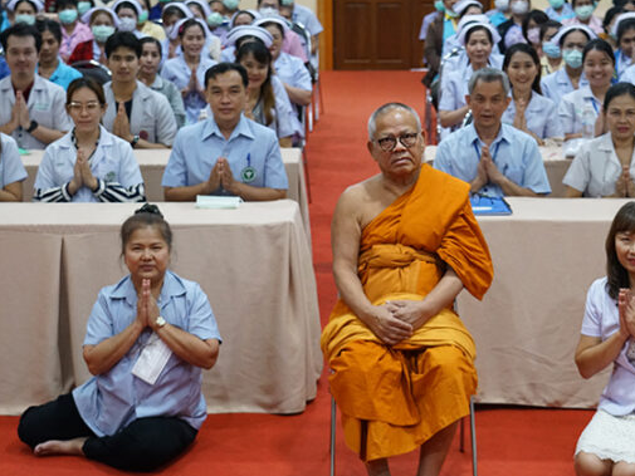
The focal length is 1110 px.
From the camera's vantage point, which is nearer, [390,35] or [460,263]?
[460,263]

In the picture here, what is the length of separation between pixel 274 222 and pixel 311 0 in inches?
419

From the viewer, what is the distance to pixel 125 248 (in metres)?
3.44

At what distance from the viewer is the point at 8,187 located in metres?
4.51

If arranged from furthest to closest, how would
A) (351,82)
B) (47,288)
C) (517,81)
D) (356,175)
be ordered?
(351,82) > (356,175) > (517,81) > (47,288)

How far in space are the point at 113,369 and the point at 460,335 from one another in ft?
3.59

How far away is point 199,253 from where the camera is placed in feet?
12.5

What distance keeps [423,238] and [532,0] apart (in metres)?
11.2

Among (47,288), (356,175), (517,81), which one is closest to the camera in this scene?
(47,288)

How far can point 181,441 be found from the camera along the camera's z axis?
11.4 feet

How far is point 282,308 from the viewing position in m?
3.82

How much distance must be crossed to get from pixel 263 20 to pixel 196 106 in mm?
1158

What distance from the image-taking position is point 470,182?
14.5 ft

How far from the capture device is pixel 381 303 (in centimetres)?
322

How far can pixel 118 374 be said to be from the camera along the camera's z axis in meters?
3.48

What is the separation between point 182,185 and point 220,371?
0.98m

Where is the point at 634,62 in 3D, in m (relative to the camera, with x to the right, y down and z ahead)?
(2.20, -1.22, 7.64)

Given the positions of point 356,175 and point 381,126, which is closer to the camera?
point 381,126

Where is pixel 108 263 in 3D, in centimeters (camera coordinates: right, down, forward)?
(-71, 8, 384)

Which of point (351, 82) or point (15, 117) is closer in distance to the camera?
point (15, 117)

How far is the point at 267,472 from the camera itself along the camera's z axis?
342cm

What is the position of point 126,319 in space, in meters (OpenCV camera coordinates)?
(-0.59, 0.25, 3.48)

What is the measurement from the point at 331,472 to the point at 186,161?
1761 millimetres
